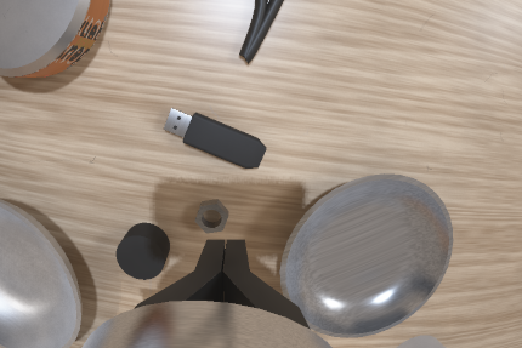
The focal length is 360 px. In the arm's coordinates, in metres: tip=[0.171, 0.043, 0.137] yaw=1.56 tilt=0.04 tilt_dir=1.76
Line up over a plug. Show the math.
Plug: pixel (216, 138)
Going straight down, the gripper lands at: (227, 227)
Error right in the picture ≈ -0.004 m
Error up in the picture ≈ 0.053 m
Picture right, in the arm's axes = (cos(yaw), sin(yaw)) = (cos(1.56), sin(1.56)) = (0.011, 1.000)
Picture up, in the arm's axes = (-sin(yaw), cos(yaw)) = (-1.000, 0.011)
Move = error right · picture right + error up · picture up = -0.004 · (0.011, 1.000) + 0.053 · (-1.000, 0.011) = (-0.053, -0.003) m
Goal = tip + move = (0.171, 0.043) + (-0.053, -0.003) = (0.118, 0.040) m
Distance to move = √((-0.053)² + (-0.003)²) = 0.053 m
Lined up before the move (within 0.02 m)? 0.053 ≥ 0.02, so no
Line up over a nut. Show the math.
Nut: pixel (211, 224)
Going straight down, the gripper lands at: (227, 227)
Error right in the picture ≈ -0.008 m
Error up in the picture ≈ 0.004 m
Picture right, in the arm's axes = (cos(yaw), sin(yaw)) = (cos(1.56), sin(1.56)) = (0.011, 1.000)
Picture up, in the arm's axes = (-sin(yaw), cos(yaw)) = (-1.000, 0.011)
Move = error right · picture right + error up · picture up = -0.008 · (0.011, 1.000) + 0.004 · (-1.000, 0.011) = (-0.004, -0.008) m
Goal = tip + move = (0.171, 0.043) + (-0.004, -0.008) = (0.167, 0.035) m
Distance to move = √((-0.004)² + (-0.008)²) = 0.009 m
Lined up before the move (within 0.02 m)? 0.009 < 0.02, so yes
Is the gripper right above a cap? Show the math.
Cap: pixel (143, 251)
Going straight down, the gripper lands at: (227, 227)
Error right in the picture ≈ -0.044 m
Error up in the picture ≈ -0.005 m
Picture right, in the arm's axes = (cos(yaw), sin(yaw)) = (cos(1.56), sin(1.56)) = (0.011, 1.000)
Picture up, in the arm's axes = (-sin(yaw), cos(yaw)) = (-1.000, 0.011)
Move = error right · picture right + error up · picture up = -0.044 · (0.011, 1.000) + (-0.005) · (-1.000, 0.011) = (0.005, -0.044) m
Goal = tip + move = (0.171, 0.043) + (0.005, -0.044) = (0.176, -0.001) m
Distance to move = √(0.005² + (-0.044)²) = 0.044 m
Lined up (within 0.02 m)? 0.044 ≥ 0.02, so no
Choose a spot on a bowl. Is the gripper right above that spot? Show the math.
Bowl: pixel (367, 255)
Going straight down, the gripper lands at: (227, 227)
Error right in the picture ≈ 0.083 m
Error up in the picture ≈ -0.020 m
Picture right, in the arm's axes = (cos(yaw), sin(yaw)) = (cos(1.56), sin(1.56)) = (0.011, 1.000)
Picture up, in the arm's axes = (-sin(yaw), cos(yaw)) = (-1.000, 0.011)
Move = error right · picture right + error up · picture up = 0.083 · (0.011, 1.000) + (-0.020) · (-1.000, 0.011) = (0.021, 0.083) m
Goal = tip + move = (0.171, 0.043) + (0.021, 0.083) = (0.192, 0.126) m
Distance to move = √(0.021² + 0.083²) = 0.086 m
Lined up (within 0.02 m)? 0.086 ≥ 0.02, so no
